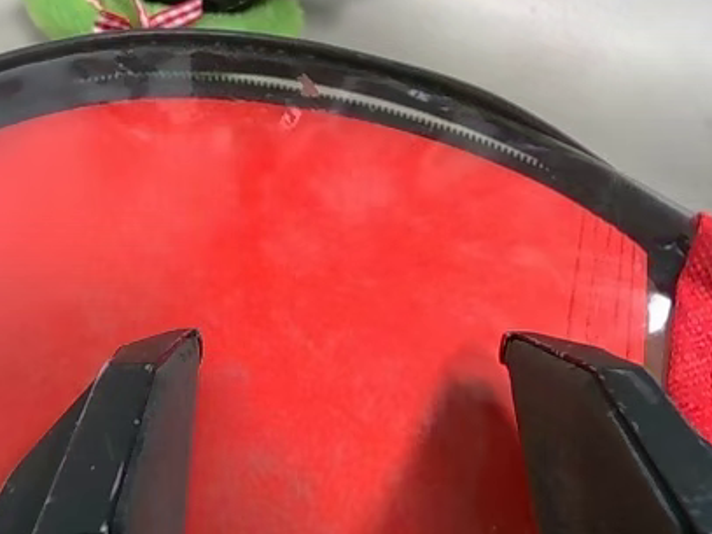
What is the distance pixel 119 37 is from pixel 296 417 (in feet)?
0.377

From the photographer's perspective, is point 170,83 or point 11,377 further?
point 170,83

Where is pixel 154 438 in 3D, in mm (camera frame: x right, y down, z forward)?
(-21, 18, 71)

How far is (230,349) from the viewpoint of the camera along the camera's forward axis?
116 mm

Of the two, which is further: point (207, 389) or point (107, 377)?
point (207, 389)

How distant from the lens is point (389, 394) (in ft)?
0.369

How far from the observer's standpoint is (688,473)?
67 mm

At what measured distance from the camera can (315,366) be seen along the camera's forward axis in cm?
11.5

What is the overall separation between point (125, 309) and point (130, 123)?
56 mm

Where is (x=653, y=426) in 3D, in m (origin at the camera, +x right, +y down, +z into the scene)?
(0.030, 0.016, 0.072)

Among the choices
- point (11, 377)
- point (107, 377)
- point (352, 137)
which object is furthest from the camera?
point (352, 137)

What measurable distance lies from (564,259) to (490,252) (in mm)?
14

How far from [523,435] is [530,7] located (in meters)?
0.215

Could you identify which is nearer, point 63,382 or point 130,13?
point 63,382

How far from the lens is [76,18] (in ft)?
0.630

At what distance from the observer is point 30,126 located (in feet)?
0.499

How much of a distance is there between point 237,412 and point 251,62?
99 mm

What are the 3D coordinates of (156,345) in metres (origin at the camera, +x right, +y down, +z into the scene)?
(-0.027, 0.011, 0.092)

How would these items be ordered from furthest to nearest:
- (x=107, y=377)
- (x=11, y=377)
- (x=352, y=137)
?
(x=352, y=137)
(x=11, y=377)
(x=107, y=377)

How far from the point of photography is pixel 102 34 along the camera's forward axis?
0.561 feet

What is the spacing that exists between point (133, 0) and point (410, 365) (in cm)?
13.8

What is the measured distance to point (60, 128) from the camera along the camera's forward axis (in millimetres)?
153

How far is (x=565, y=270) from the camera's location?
0.138 metres
